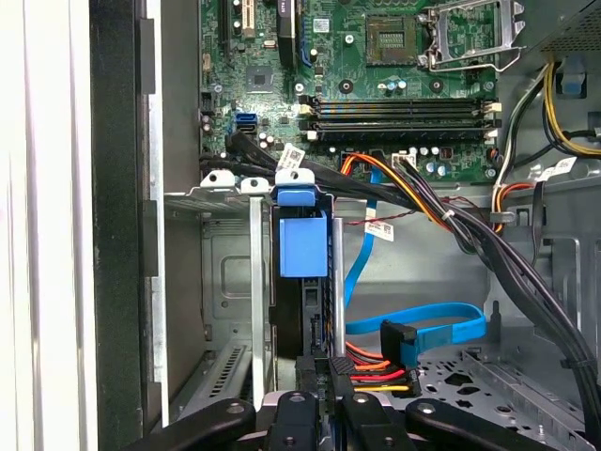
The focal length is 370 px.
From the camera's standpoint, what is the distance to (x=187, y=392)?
0.741ft

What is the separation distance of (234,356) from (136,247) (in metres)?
0.160

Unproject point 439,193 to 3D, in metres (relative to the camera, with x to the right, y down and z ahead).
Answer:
(0.119, -0.032, 0.314)

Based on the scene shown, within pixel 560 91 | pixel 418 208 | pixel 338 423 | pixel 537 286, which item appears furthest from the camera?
pixel 560 91

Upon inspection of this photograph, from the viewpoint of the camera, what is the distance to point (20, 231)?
327mm

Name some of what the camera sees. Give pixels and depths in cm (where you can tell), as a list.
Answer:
- blue data cable (462, 330)
- disk (302, 247): 16.6 cm
- metal drive cage (219, 199): 18.9 cm

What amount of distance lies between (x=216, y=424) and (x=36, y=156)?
1.101 feet

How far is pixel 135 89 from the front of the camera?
15.0 centimetres

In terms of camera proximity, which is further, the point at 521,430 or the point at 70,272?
the point at 70,272

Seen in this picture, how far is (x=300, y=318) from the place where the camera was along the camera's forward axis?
171 mm

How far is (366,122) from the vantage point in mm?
302

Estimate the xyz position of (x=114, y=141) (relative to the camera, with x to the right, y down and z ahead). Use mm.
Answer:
(-75, -36, 149)

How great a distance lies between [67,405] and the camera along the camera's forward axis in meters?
0.327

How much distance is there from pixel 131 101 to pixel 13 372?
0.313m

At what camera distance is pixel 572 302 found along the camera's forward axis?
0.232 meters

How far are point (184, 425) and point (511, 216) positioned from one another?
0.881ft

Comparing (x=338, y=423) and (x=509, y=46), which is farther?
(x=509, y=46)

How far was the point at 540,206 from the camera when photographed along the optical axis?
24.2 centimetres
